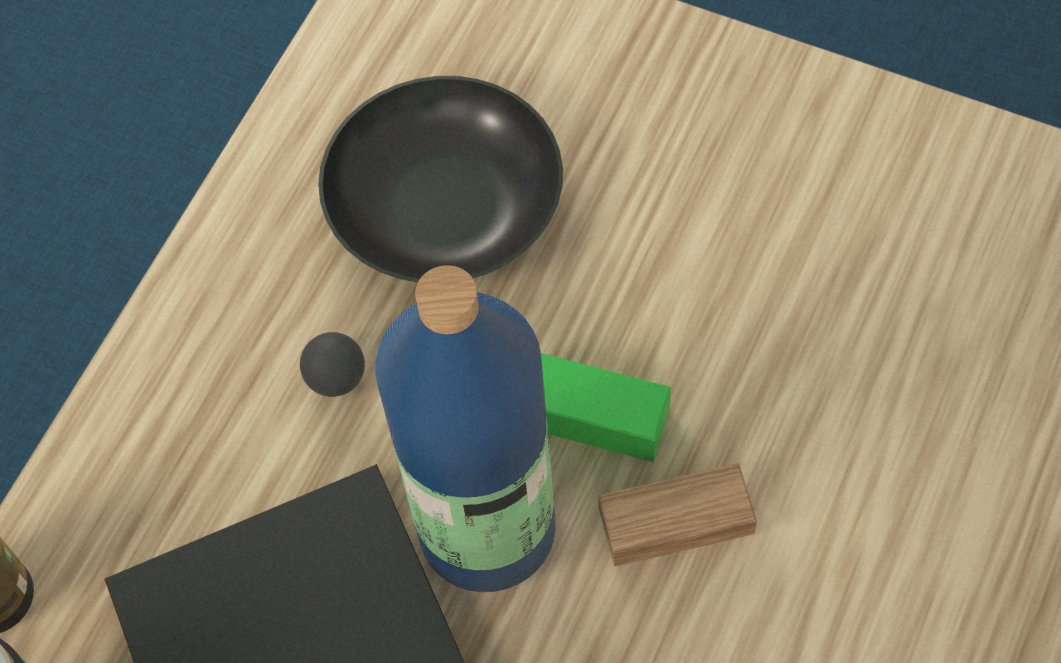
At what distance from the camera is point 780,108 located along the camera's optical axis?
51.61 inches

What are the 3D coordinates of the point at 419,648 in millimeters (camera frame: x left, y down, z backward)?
(68, 193, -1114)

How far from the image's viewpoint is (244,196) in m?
1.296

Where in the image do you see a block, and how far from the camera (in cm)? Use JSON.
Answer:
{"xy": [604, 408], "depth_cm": 116.8}

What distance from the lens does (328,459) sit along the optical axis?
1.199 meters

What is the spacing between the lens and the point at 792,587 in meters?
1.144

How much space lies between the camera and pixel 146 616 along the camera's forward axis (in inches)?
44.55

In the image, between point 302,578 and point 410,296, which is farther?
point 410,296

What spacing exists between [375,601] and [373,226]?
27.8cm

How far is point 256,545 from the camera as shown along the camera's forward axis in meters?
1.150

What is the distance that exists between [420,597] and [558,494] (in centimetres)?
11.6

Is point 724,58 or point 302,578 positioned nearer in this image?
point 302,578

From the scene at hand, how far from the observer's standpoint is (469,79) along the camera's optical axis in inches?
50.79

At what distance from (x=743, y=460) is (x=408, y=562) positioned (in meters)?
0.226

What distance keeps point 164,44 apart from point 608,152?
41.41 inches

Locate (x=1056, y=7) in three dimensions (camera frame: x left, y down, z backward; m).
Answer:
(-0.623, -0.384, -2.171)

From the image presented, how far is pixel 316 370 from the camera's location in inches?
46.75

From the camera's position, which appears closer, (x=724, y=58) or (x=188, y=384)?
(x=188, y=384)
